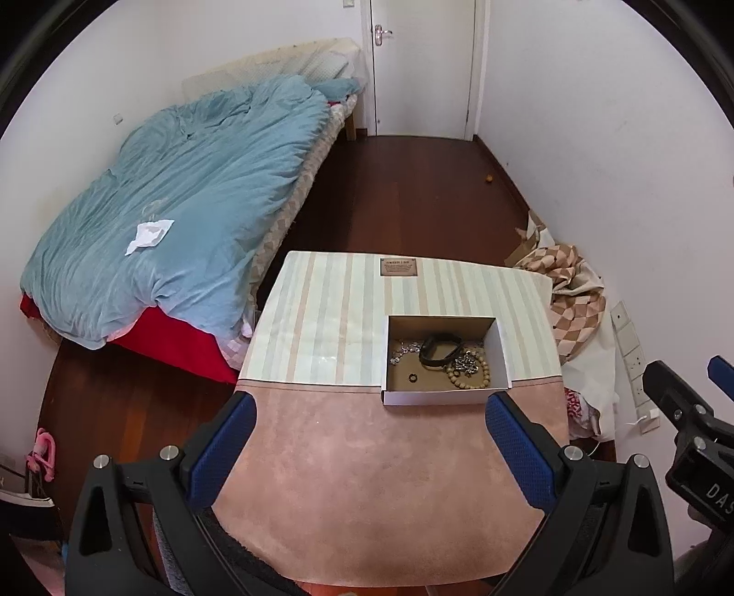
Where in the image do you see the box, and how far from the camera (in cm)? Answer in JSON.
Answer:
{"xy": [443, 398], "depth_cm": 37.2}

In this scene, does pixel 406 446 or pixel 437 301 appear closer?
pixel 406 446

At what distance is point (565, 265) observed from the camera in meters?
0.791

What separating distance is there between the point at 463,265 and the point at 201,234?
0.540m

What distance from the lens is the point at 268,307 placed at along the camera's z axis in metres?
0.528

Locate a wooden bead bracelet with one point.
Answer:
(473, 374)

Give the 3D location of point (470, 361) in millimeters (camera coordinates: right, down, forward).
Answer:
(168, 83, 439)

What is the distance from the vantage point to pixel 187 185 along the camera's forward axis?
0.639m

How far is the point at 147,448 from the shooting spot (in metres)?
0.723

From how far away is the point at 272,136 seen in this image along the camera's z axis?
0.772 metres

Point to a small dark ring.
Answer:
(412, 377)

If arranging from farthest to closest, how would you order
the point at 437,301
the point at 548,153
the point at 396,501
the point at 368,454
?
the point at 548,153, the point at 437,301, the point at 368,454, the point at 396,501

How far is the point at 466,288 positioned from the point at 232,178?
2.026ft

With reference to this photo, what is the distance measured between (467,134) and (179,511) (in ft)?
8.943

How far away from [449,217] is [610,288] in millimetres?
900

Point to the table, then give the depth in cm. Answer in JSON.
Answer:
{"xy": [367, 482], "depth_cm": 34.5}

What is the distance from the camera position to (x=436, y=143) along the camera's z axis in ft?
6.608

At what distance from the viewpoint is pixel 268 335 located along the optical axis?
19.36 inches

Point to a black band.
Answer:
[441, 351]

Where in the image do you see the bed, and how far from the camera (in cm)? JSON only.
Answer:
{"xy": [175, 220], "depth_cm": 46.0}

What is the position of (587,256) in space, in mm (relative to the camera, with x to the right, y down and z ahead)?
(866, -214, 849)

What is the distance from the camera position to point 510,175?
1518mm

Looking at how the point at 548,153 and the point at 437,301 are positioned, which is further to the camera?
the point at 548,153
